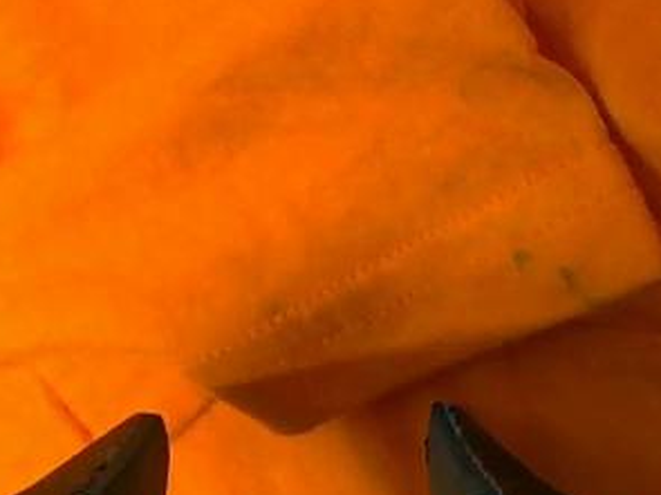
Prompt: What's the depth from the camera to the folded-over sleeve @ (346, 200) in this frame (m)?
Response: 0.139

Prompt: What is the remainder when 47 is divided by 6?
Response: The remainder is 5.

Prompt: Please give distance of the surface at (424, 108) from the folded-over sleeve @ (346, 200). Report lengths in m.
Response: 0.019

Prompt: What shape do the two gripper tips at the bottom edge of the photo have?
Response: They are roughly wedge-shaped, narrowing towards the top.

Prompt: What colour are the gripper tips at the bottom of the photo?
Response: The gripper tips are dark, close to black.

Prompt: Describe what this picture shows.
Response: It is a close-up of folded orange fabric with a stitched hem and a couple of small dark spots, with two dark gripper tips at the bottom edge.

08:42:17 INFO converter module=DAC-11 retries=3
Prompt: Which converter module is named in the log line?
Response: DAC-11

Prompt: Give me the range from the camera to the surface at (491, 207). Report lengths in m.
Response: 0.128

